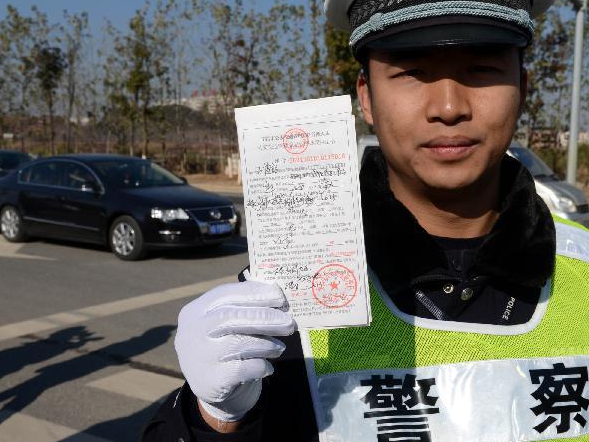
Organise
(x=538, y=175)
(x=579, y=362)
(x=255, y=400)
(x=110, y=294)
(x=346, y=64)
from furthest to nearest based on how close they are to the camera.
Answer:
(x=346, y=64) > (x=538, y=175) > (x=110, y=294) > (x=579, y=362) > (x=255, y=400)

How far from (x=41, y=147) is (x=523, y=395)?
3569cm

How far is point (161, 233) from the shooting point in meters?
9.47

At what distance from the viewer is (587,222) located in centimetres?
1022

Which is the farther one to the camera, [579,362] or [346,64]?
[346,64]

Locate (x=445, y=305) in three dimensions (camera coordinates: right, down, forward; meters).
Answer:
(0.31, 0.18, 1.37)

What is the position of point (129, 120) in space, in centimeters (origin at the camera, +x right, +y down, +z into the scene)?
(-643, -392, 2696)

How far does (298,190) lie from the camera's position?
3.80 feet

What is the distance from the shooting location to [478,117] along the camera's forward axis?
1.28 m

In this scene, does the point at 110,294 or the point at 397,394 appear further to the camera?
the point at 110,294

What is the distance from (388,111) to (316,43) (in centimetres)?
2500

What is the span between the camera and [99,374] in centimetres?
514

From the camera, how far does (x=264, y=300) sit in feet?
3.70

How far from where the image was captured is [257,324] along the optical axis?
1.11 m

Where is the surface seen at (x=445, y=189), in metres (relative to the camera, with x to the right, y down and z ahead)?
(0.30, -0.06, 1.34)

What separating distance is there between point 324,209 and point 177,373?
4.16 meters

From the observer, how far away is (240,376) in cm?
108

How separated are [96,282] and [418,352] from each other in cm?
751

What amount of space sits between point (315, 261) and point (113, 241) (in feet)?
29.9

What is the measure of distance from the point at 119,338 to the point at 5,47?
27.7 meters

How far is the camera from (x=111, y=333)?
6.15 meters

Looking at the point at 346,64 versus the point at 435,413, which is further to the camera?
the point at 346,64

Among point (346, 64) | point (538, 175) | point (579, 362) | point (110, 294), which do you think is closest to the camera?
point (579, 362)
